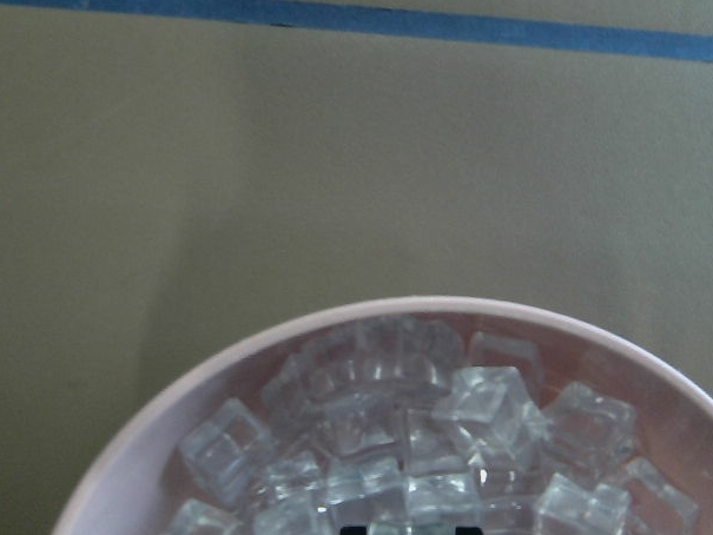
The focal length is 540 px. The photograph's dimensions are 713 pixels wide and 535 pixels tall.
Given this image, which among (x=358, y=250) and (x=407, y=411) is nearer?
(x=407, y=411)

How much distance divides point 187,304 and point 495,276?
0.127m

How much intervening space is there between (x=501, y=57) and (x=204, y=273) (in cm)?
14.8

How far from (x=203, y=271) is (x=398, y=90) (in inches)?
4.25

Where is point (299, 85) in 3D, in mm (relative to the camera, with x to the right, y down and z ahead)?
(-23, -73, 217)

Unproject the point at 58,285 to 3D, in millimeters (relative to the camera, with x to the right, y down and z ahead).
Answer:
(-122, 7, 224)

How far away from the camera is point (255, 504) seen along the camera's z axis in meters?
0.181

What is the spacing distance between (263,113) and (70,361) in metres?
0.129

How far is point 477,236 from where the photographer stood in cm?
22.3

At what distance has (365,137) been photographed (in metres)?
0.219

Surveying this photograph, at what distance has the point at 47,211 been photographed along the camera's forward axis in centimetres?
22.1

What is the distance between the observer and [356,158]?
0.220 meters

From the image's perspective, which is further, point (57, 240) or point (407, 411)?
point (57, 240)

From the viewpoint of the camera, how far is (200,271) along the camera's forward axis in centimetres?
22.4

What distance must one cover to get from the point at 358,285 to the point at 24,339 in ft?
0.458

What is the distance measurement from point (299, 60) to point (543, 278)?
132 millimetres

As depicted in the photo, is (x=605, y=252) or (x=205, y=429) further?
(x=605, y=252)

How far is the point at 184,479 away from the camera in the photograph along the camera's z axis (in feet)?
0.594

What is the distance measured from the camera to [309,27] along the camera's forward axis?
21.5 cm

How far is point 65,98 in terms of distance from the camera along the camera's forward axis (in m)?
0.217

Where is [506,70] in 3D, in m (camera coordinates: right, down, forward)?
(0.060, -0.079, 0.216)
